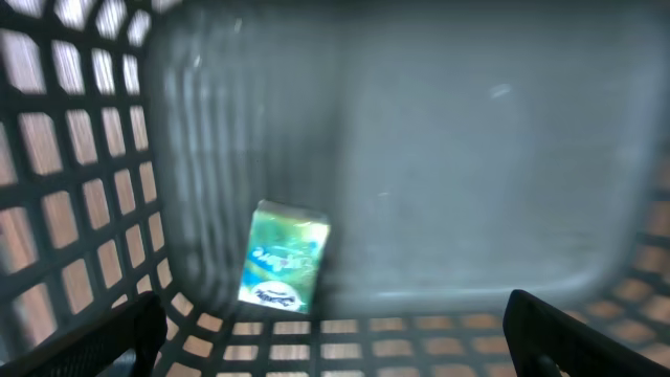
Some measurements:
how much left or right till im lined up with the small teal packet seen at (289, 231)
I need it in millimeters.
left: 31 millimeters
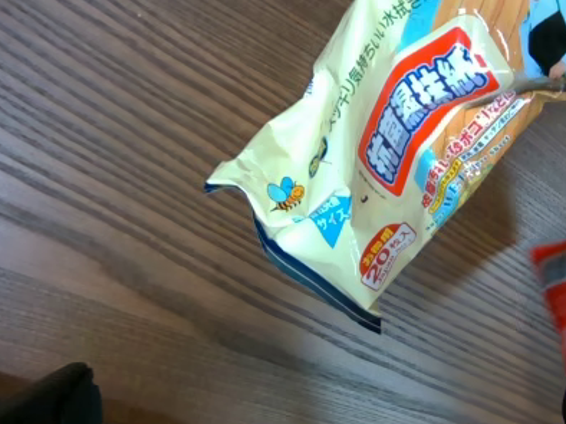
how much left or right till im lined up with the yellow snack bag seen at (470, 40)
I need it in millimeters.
right: 62 millimeters
